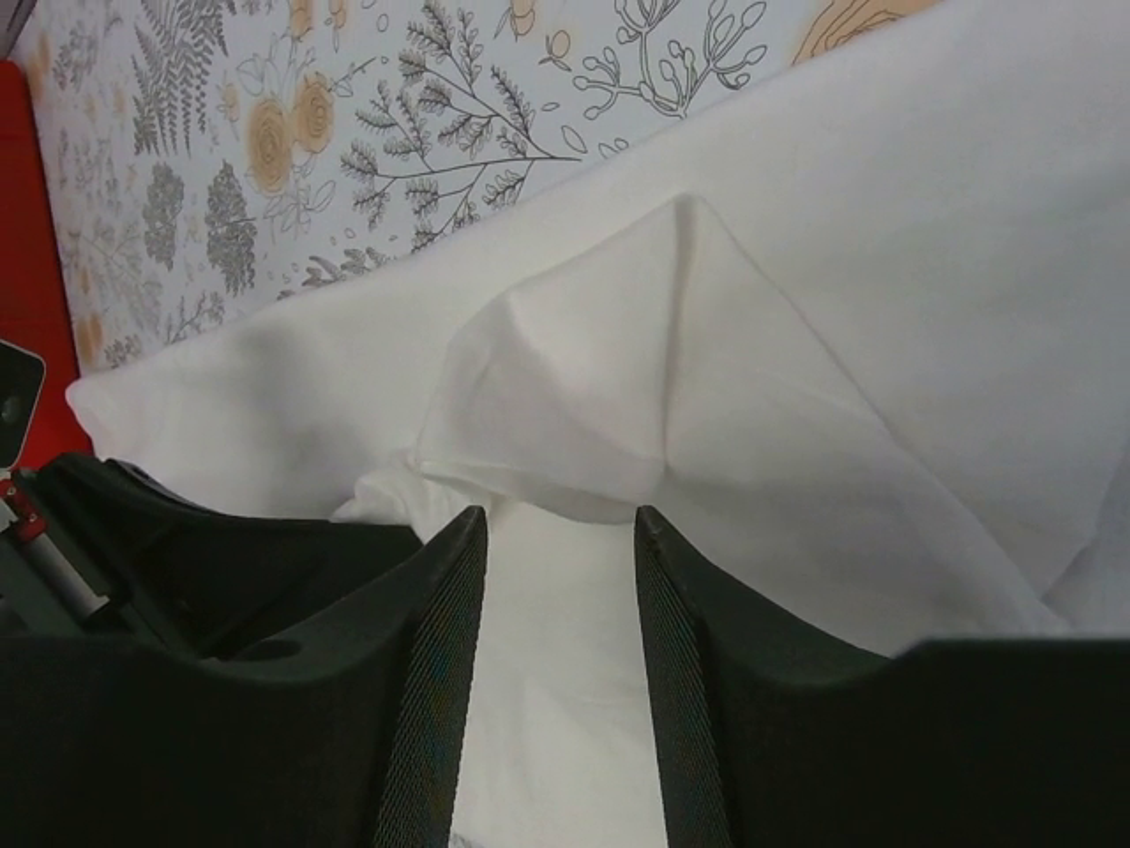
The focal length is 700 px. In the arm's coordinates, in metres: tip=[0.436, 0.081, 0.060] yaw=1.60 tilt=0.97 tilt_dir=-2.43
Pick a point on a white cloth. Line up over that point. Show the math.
White cloth: at (818, 325)
Where the gripper would land: (619, 501)
Gap right in the image ~ 0.034 m
Gap up in the image ~ 0.041 m
Image right, in the arm's axes = (cos(yaw), sin(yaw)) = (cos(1.60), sin(1.60)) = (-0.029, 1.000)
Image up, in the arm's axes = (-sin(yaw), cos(yaw)) = (-1.000, -0.029)
Move = gap right * image right + gap up * image up = 0.034 * (-0.029, 1.000) + 0.041 * (-1.000, -0.029) = (-0.042, 0.033) m
Goal = tip + move = (0.436, 0.081) + (-0.042, 0.033) = (0.394, 0.114) m
Length of the move = sqrt((-0.042)**2 + 0.033**2) = 0.053 m
Lined up to begin with (within 0.02 m)? 0.053 >= 0.02, so no
